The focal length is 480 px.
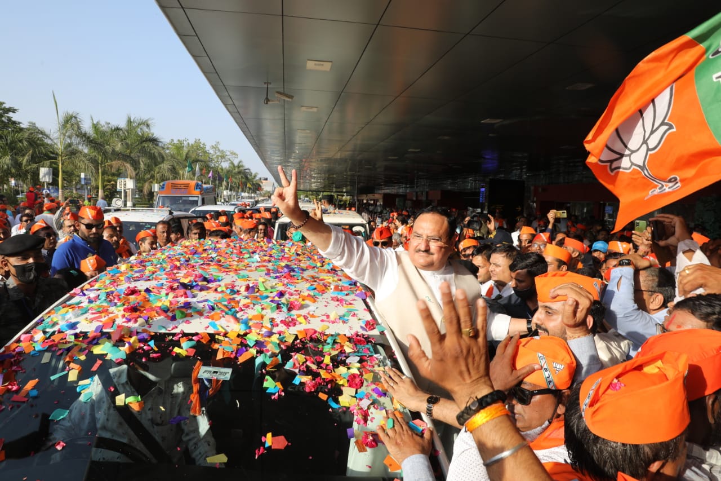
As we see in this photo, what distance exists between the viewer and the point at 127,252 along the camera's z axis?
8.16 m

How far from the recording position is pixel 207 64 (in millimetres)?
8383

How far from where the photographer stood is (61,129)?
3322 cm

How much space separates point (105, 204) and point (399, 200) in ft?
85.9

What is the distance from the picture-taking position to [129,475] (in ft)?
7.13

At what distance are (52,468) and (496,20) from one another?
5.91 metres

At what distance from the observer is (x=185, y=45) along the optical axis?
7375mm

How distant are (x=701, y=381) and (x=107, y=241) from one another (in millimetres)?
7294

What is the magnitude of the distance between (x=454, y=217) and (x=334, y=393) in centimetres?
149

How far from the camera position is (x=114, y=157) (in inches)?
1564

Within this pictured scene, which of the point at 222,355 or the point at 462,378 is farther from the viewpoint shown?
the point at 222,355

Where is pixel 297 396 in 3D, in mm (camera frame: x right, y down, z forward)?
(-328, 808, 2473)

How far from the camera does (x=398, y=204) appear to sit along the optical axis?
4284 cm

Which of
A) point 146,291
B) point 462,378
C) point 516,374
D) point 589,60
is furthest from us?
point 589,60

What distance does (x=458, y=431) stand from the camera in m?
2.39

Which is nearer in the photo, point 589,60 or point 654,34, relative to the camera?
point 654,34

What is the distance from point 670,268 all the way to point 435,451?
200 inches

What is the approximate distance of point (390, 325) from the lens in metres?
2.93

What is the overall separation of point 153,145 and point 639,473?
1889 inches

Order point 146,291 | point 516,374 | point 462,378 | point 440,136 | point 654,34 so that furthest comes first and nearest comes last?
point 440,136 → point 654,34 → point 146,291 → point 516,374 → point 462,378

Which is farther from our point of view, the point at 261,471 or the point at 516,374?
the point at 261,471

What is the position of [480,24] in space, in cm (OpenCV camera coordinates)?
(148, -265, 586)

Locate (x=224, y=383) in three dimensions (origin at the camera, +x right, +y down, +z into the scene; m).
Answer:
(-0.72, 0.75, 2.51)
